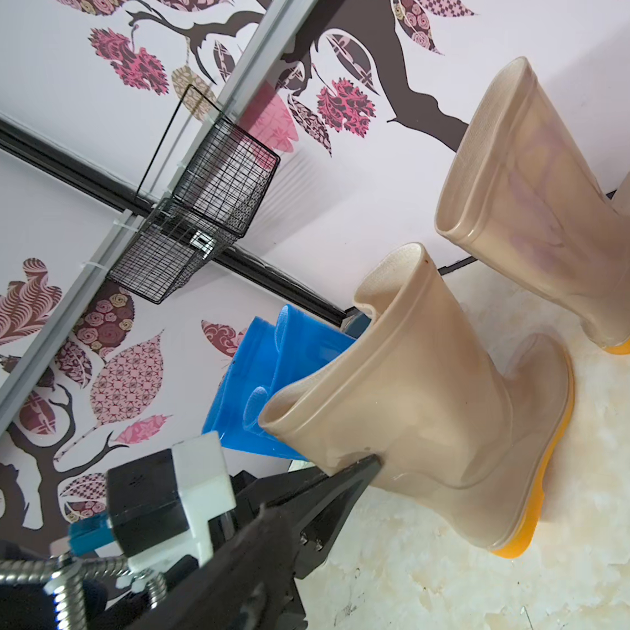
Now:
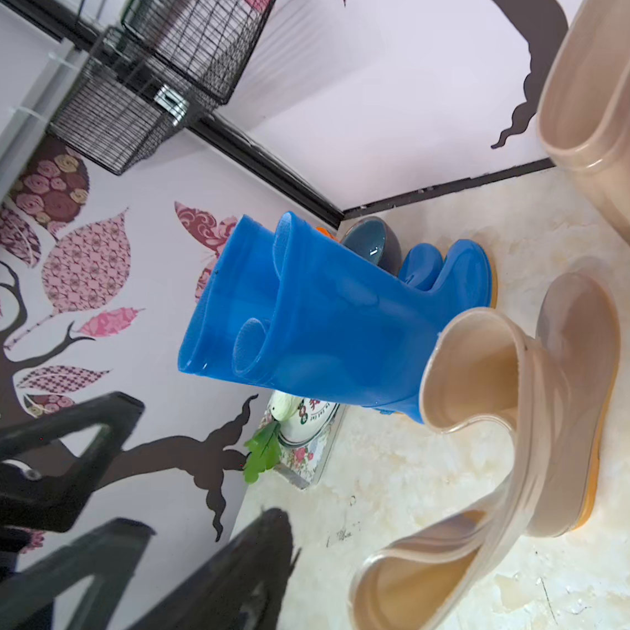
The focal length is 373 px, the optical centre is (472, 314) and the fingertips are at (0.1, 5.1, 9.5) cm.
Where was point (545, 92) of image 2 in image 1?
[442, 198]
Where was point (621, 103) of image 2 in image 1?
[476, 195]
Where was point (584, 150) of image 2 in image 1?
[459, 228]
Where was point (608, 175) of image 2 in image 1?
[480, 242]
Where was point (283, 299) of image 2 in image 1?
[280, 368]
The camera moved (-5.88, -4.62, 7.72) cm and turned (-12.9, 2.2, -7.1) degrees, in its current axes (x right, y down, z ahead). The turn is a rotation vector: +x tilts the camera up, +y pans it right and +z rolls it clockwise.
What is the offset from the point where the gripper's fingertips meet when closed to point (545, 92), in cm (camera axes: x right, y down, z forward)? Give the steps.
Match in image 1: (442, 198)
Lens distortion: small
Corrected for the turn = (442, 198) rotated by (12.9, -2.2, 7.1) degrees = (445, 93)
Disparity in x = 445 - 545 = -100 px
Pixels from centre = 445 - 472 = -27 px
Depth = (focal length * move right - pixels from centre * move ahead) / disparity = (373 * (-5.88) - (-27) * 7.72) / (-100) = (-2193.24 - (-208.44)) / (-100) = -1984.8 / (-100) = 19.8 cm
Right of the camera ≈ 3.9 cm
Down from the camera ≈ -11.0 cm
From the fingertips = (right, down, depth) - fingertips = (3.9, -11.0, 19.8) - (0.1, 5.1, 9.5) = (3.8, -16.1, 10.3) cm
Is that point where the fingertips would close? no
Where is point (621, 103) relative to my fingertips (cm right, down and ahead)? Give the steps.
Match in image 1: (476, 195)
Lens distortion: small
Corrected for the turn = (476, 195) rotated by (12.9, -2.2, 7.1) degrees = (483, 94)
Disparity in x = 483 - 621 = -138 px
Pixels from centre = 483 - 472 = 11 px
Depth = (focal length * move right - pixels from centre * move ahead) / disparity = (373 * (-5.88) - 11 * 7.72) / (-138) = (-2193.24 - 84.92) / (-138) = -2278.16 / (-138) = 16.5 cm
Right of the camera ≈ 6.6 cm
Down from the camera ≈ -8.8 cm
From the fingertips = (right, down, depth) - fingertips = (6.6, -8.8, 16.5) - (0.1, 5.1, 9.5) = (6.5, -13.9, 7.0) cm
Is that point where the fingertips would close? no
